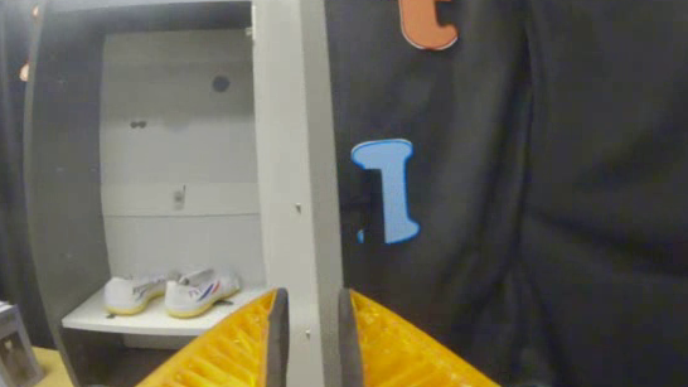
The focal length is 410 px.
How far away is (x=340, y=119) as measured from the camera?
1.030m

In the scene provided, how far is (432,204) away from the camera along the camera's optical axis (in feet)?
3.427

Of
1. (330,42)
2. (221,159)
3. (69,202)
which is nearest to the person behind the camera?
(69,202)

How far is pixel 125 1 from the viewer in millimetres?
480

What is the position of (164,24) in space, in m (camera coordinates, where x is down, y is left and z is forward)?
(-0.346, 0.331, 0.646)

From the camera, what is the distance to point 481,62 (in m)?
0.995

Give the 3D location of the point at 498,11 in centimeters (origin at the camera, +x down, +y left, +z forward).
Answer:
(-55.7, -44.0, 98.4)

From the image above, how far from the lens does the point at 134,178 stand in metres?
0.740

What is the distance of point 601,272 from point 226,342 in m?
0.886

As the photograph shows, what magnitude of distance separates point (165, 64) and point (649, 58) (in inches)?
39.06

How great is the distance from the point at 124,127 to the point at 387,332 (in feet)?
2.545

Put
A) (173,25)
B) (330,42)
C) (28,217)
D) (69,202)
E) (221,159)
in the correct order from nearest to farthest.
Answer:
(28,217), (69,202), (173,25), (221,159), (330,42)

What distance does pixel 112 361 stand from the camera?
2.191ft

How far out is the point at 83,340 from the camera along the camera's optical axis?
548 mm

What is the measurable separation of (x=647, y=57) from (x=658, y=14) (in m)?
0.107

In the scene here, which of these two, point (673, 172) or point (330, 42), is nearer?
point (673, 172)

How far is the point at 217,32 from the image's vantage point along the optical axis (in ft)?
2.509

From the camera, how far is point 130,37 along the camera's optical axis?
714 millimetres

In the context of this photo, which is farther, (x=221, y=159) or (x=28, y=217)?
(x=221, y=159)

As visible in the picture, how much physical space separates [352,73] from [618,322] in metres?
0.939

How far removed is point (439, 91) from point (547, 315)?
0.722m

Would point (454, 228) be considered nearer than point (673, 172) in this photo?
No

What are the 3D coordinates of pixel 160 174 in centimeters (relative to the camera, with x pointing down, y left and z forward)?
(-3.3, 35.8, 75.4)
